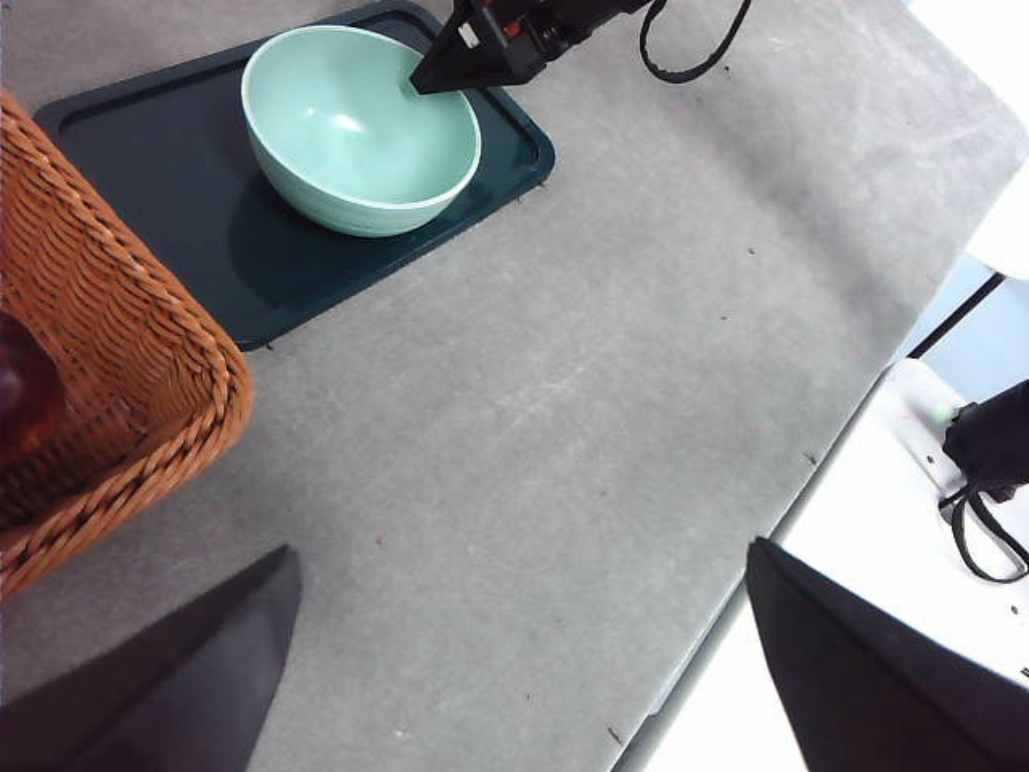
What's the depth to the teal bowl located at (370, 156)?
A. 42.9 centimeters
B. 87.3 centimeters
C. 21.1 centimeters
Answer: A
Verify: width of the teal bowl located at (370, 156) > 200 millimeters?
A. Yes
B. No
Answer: B
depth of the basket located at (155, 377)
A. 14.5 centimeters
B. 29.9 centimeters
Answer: B
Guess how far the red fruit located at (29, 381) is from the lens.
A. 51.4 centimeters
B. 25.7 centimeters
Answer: B
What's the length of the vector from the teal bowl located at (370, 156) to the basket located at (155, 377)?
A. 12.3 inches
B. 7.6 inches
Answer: B
